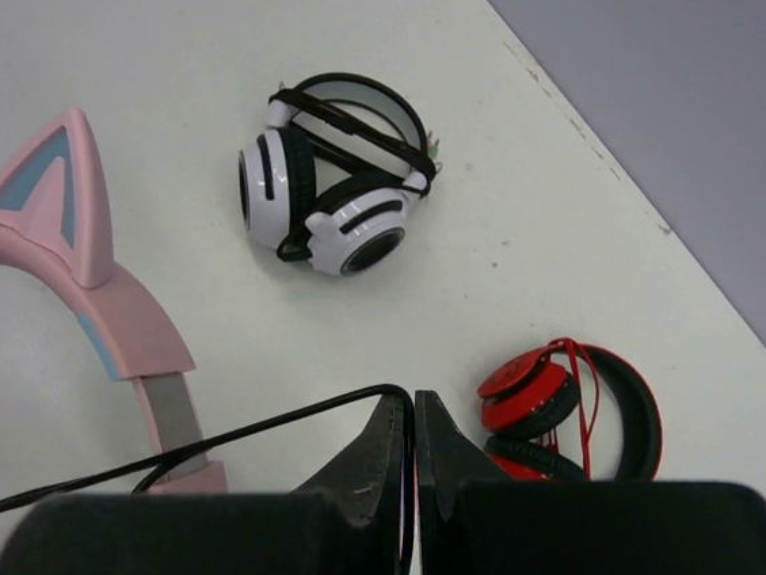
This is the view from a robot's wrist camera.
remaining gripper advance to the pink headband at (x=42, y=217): 4.5 cm.
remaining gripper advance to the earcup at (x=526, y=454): 11.4 cm.
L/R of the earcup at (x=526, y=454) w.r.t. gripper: Right.
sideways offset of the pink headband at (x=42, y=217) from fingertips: Left 10.8 cm.
